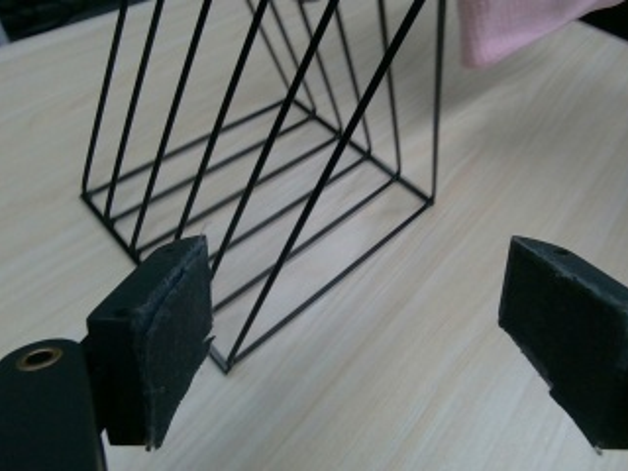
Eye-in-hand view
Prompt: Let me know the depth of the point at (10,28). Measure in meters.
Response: 1.558 meters

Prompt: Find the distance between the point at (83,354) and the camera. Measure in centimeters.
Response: 6.5 centimeters

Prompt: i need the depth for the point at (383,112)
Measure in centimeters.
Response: 38.5 centimeters

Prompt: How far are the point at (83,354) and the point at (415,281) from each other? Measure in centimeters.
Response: 23.8 centimeters

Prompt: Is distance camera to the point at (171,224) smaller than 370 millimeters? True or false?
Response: true

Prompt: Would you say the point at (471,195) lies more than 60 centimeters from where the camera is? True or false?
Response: false

